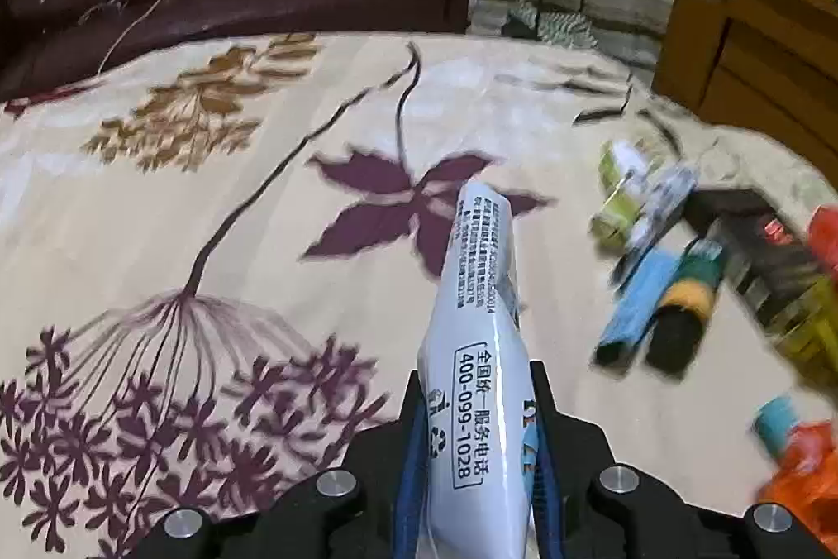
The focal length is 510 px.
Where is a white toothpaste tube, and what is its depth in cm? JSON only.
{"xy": [476, 365], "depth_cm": 10.8}
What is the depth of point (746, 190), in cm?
27.2
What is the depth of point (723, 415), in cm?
18.0
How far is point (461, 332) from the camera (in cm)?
11.6
